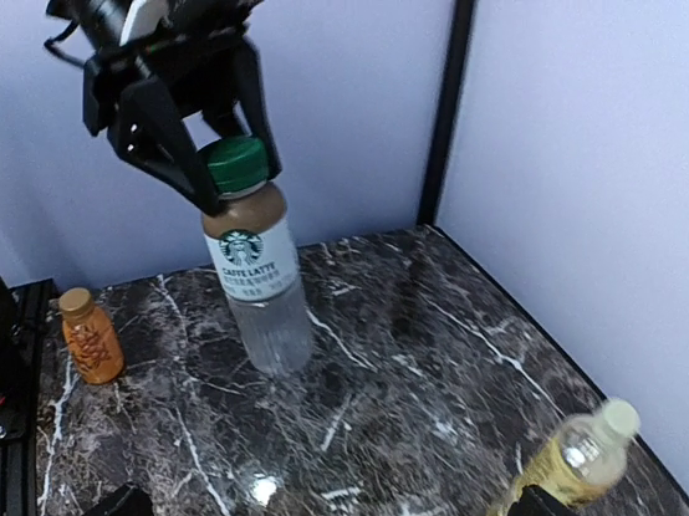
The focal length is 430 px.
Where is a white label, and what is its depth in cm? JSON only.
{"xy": [255, 264], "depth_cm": 24.4}
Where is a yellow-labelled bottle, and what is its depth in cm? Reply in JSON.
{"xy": [573, 466], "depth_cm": 24.9}
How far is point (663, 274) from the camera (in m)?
0.416
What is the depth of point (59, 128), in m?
0.479
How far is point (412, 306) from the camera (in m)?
0.626
